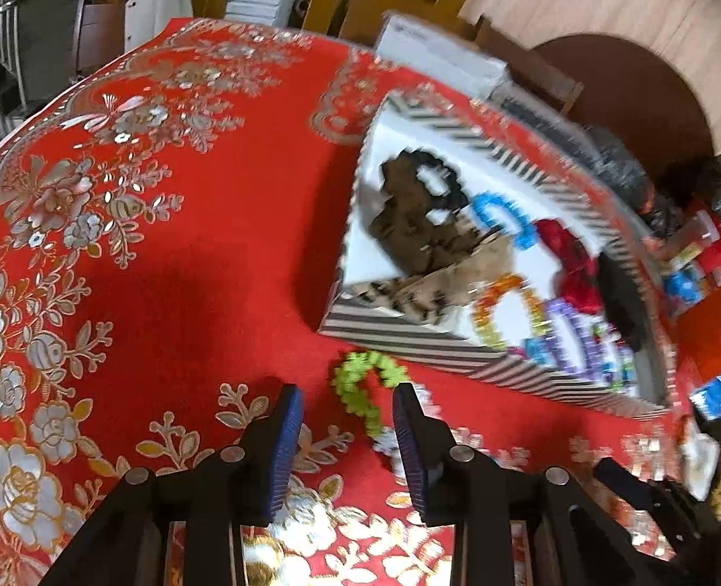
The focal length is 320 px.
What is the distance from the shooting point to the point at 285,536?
0.10 metres

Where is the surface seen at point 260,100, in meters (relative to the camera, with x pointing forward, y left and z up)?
(0.245, 0.087, 0.174)

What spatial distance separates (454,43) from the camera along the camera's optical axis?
477mm

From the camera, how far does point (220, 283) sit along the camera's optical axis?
14.5 centimetres

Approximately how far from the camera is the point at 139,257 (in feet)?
0.45

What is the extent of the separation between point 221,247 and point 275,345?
0.06m

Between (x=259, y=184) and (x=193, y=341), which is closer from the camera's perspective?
(x=193, y=341)

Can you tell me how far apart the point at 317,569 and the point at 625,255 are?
42.4cm

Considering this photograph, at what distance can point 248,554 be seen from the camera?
0.289 feet

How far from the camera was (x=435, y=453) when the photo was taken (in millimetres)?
77

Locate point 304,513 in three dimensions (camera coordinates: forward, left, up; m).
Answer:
(0.105, 0.021, -0.087)

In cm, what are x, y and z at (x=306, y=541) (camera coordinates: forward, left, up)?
(9.9, 2.1, -9.7)

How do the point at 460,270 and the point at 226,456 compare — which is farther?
the point at 460,270

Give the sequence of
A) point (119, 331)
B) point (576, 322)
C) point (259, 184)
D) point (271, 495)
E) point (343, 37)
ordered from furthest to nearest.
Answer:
1. point (343, 37)
2. point (576, 322)
3. point (259, 184)
4. point (119, 331)
5. point (271, 495)

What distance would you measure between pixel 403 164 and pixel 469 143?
146 millimetres

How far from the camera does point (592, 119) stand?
0.84 m

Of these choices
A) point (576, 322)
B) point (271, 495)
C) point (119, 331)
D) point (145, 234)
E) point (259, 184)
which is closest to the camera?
point (271, 495)

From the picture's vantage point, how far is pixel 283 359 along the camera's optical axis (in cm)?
13.7

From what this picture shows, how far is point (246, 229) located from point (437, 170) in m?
0.17

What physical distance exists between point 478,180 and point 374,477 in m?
0.26

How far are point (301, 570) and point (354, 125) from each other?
314 millimetres

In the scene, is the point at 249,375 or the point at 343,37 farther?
the point at 343,37

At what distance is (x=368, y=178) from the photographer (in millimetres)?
221
